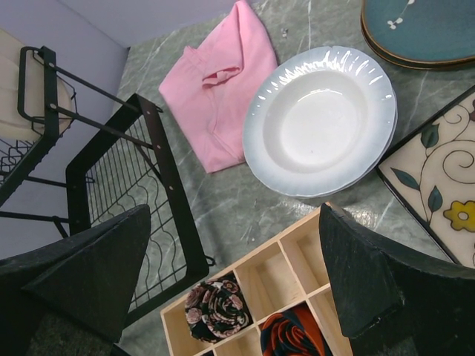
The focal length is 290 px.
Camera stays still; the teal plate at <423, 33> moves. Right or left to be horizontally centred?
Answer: left
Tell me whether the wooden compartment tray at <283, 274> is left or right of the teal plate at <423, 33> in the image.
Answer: left
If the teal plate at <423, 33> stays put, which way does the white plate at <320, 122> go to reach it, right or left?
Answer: right
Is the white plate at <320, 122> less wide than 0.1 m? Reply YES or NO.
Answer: NO
